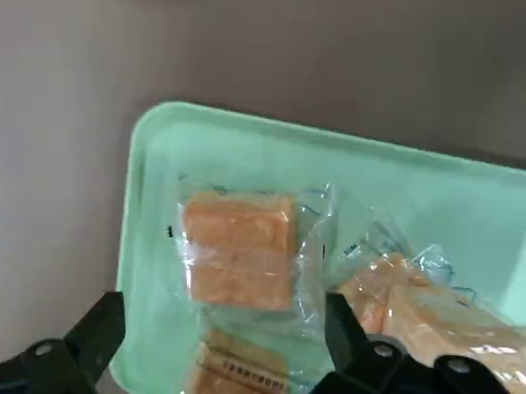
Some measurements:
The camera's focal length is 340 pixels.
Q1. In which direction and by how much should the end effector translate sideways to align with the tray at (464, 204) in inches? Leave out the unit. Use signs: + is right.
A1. 7

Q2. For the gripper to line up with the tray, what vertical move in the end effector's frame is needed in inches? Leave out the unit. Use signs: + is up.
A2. 1

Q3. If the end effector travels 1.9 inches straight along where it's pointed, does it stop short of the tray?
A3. Yes

